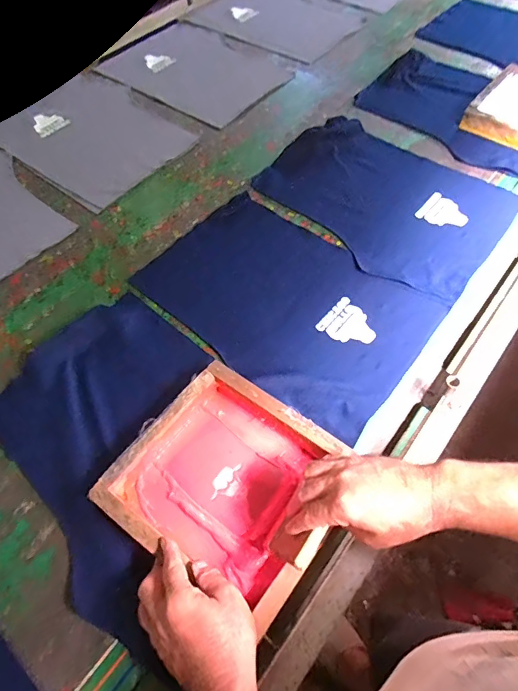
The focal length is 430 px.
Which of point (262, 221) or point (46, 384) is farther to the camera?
point (262, 221)

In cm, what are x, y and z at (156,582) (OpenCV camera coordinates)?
(-10.7, 24.8, 45.1)

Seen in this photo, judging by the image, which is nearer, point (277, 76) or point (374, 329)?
point (374, 329)

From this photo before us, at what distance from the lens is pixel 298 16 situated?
1255 mm

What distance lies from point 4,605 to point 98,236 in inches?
24.07

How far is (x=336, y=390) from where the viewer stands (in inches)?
25.53

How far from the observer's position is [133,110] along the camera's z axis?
104.9 cm

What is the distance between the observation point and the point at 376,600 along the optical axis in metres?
1.224

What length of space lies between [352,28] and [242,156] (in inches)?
26.28

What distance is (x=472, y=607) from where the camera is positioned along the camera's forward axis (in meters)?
1.178

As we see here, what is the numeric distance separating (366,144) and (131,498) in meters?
0.862

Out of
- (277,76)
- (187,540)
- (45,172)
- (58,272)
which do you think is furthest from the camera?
(277,76)

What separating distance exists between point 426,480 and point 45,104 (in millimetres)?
1205

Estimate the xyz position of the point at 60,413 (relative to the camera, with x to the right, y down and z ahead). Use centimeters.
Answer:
(-28.9, 9.9, 62.7)

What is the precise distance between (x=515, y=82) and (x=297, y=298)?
0.824m

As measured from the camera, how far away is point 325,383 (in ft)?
2.147

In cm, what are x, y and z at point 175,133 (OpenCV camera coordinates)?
(-19.2, -49.0, 99.7)

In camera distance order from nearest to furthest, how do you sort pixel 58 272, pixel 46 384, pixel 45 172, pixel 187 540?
pixel 187 540, pixel 46 384, pixel 58 272, pixel 45 172

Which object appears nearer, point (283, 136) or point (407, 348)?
point (407, 348)

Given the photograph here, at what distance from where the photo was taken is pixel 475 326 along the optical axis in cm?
79.5

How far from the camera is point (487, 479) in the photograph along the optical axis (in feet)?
1.292

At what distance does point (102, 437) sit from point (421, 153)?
0.863 m

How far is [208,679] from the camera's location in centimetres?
37.8
